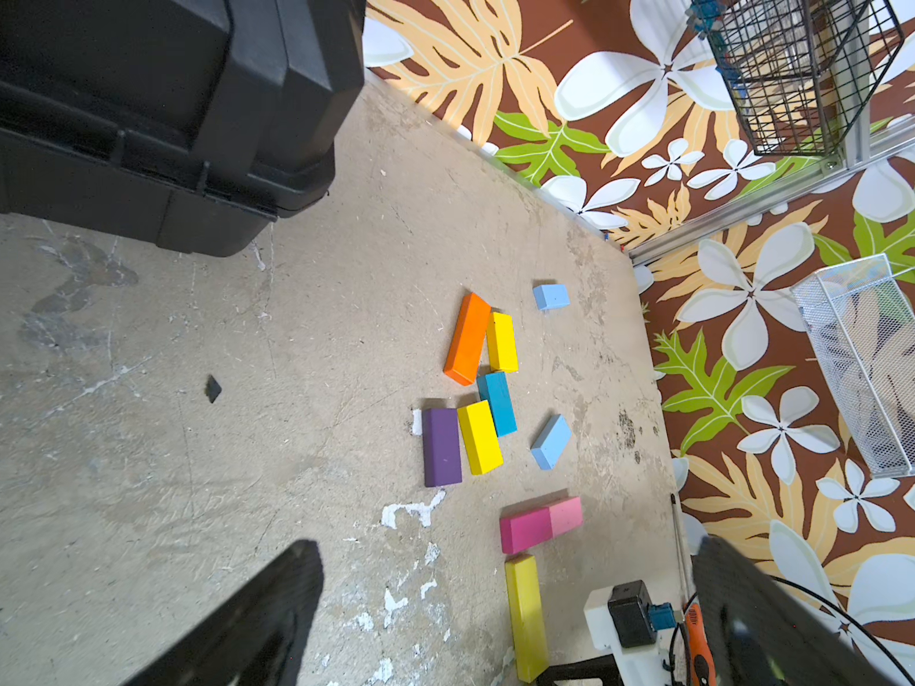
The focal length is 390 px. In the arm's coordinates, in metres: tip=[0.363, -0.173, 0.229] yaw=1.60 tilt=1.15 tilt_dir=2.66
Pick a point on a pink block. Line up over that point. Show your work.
Pink block: pixel (567, 515)
Where the gripper would land: (241, 553)
Gap right in the image ≈ 0.302 m
Gap up in the image ≈ 0.031 m
Image right, in the arm's axes = (cos(yaw), sin(yaw)) = (cos(1.60), sin(1.60)) = (-0.029, 1.000)
Image up, in the arm's axes = (-sin(yaw), cos(yaw)) = (-1.000, -0.029)
Move = gap right · image right + gap up · image up = 0.302 · (-0.029, 1.000) + 0.031 · (-1.000, -0.029) = (-0.040, 0.301) m
New position = tip + move = (0.363, -0.173) + (-0.040, 0.301) = (0.323, 0.128) m
Length of the move = √((-0.040)² + 0.301²) = 0.304 m
Lined up before the move (within 0.02 m)? 0.304 ≥ 0.02, so no
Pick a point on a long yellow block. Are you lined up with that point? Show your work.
Long yellow block: pixel (525, 614)
Where the gripper would land: (241, 553)
Gap right in the image ≈ 0.236 m
Gap up in the image ≈ -0.049 m
Image right, in the arm's axes = (cos(yaw), sin(yaw)) = (cos(1.60), sin(1.60)) = (-0.029, 1.000)
Image up, in the arm's axes = (-sin(yaw), cos(yaw)) = (-1.000, -0.029)
Move = gap right · image right + gap up · image up = 0.236 · (-0.029, 1.000) + (-0.049) · (-1.000, -0.029) = (0.042, 0.237) m
New position = tip + move = (0.363, -0.173) + (0.042, 0.237) = (0.405, 0.064) m
Length of the move = √(0.042² + 0.237²) = 0.241 m
Lined up (within 0.02 m)? 0.241 ≥ 0.02, so no
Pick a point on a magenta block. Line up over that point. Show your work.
Magenta block: pixel (525, 529)
Where the gripper would land: (241, 553)
Gap right in the image ≈ 0.234 m
Gap up in the image ≈ 0.017 m
Image right, in the arm's axes = (cos(yaw), sin(yaw)) = (cos(1.60), sin(1.60)) = (-0.029, 1.000)
Image up, in the arm's axes = (-sin(yaw), cos(yaw)) = (-1.000, -0.029)
Move = gap right · image right + gap up · image up = 0.234 · (-0.029, 1.000) + 0.017 · (-1.000, -0.029) = (-0.024, 0.234) m
New position = tip + move = (0.363, -0.173) + (-0.024, 0.234) = (0.339, 0.061) m
Length of the move = √((-0.024)² + 0.234²) = 0.235 m
Lined up before the move (within 0.02 m)? 0.235 ≥ 0.02, so no
